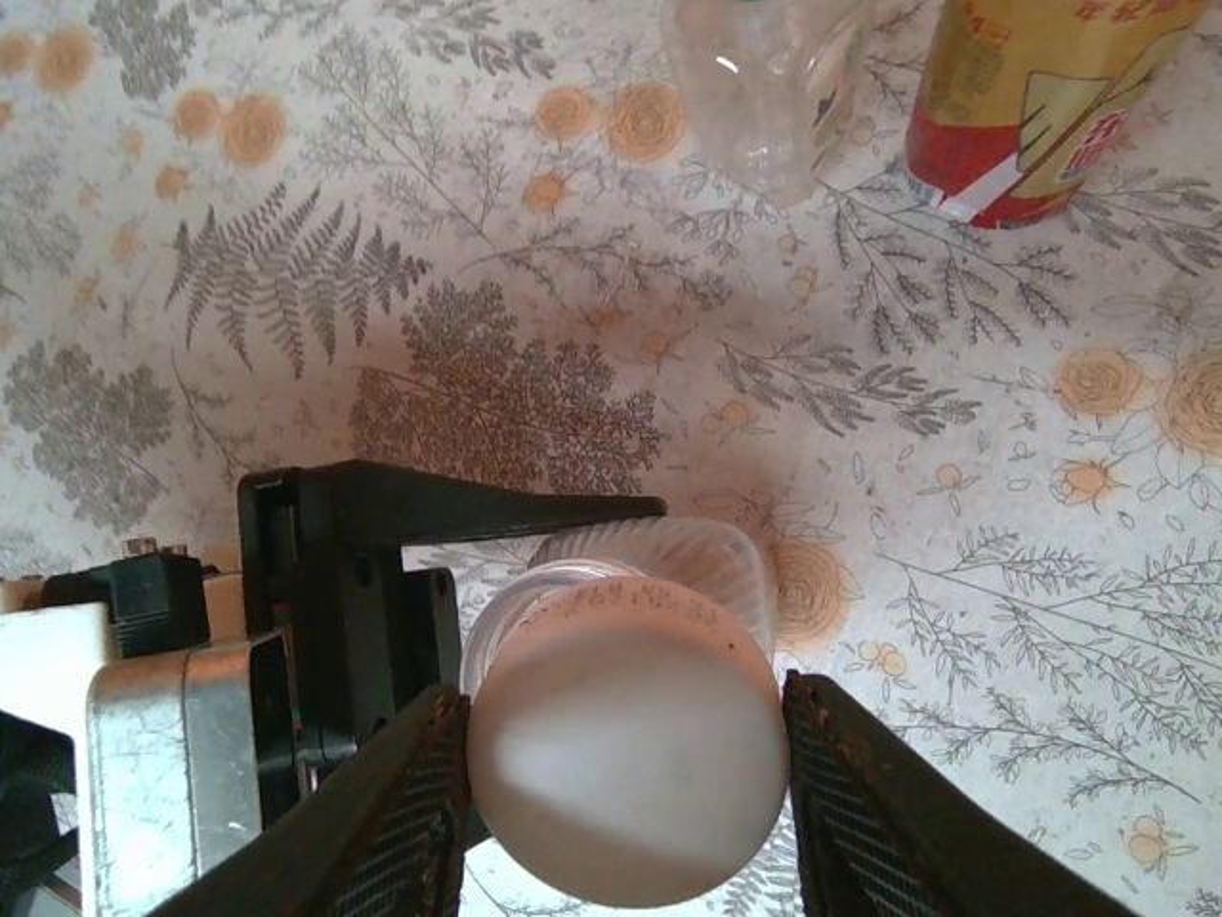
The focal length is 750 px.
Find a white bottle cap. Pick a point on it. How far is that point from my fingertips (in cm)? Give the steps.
Where the fingertips would meet: at (629, 714), depth ≈ 9.6 cm
White bottle cap: at (627, 755), depth ≈ 8.8 cm
Forward = object depth − fingertip depth = 8.8 − 9.6 = -0.8 cm
Right of the fingertips ≈ 0.0 cm
Down from the fingertips ≈ 0.2 cm
Straight-line distance = √(forward² + right² + down²) = √((-0.8)² + 0.0² + 0.2²) = 0.8 cm
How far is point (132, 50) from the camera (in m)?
0.419
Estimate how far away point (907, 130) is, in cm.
31.0
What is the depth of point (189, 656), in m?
0.116
